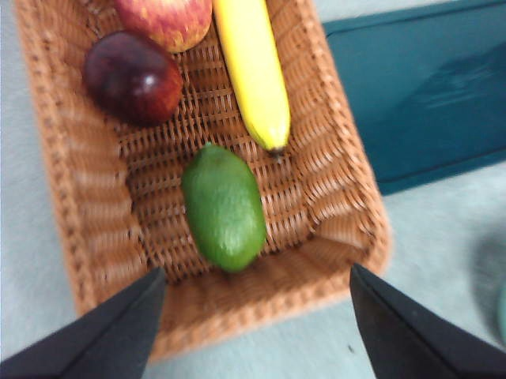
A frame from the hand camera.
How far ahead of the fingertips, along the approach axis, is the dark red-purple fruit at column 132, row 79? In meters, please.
Approximately 0.130 m
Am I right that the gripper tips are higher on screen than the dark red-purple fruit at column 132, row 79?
No
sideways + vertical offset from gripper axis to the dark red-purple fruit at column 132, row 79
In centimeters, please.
Left 8.0 cm / up 5.7 cm
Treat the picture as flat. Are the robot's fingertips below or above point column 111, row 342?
Above
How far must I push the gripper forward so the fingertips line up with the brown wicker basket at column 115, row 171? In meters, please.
Approximately 0.145 m
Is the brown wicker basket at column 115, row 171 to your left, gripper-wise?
Yes
